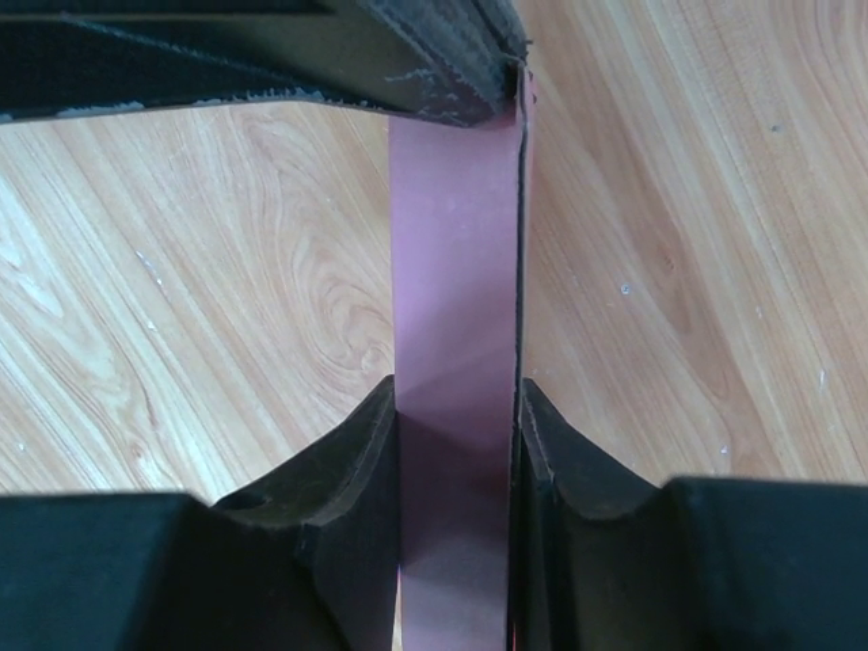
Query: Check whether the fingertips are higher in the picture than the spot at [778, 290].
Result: no
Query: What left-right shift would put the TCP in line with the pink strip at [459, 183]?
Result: 0.7cm right
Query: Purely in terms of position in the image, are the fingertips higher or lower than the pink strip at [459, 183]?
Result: lower
